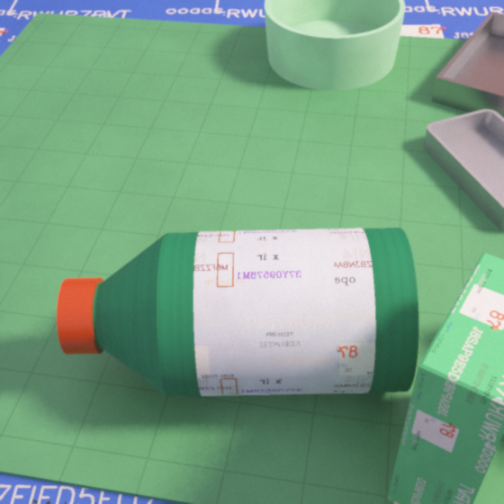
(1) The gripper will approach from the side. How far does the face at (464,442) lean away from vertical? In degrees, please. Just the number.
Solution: 0
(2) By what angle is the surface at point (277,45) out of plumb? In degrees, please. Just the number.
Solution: 4
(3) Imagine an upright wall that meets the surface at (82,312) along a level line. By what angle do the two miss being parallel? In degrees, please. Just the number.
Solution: 54
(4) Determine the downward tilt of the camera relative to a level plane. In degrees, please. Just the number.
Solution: 45
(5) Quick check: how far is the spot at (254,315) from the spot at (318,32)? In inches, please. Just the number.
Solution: 12
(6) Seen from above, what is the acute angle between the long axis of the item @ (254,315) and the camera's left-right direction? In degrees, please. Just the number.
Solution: 0
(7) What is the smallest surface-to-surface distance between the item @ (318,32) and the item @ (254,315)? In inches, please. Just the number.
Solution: 7
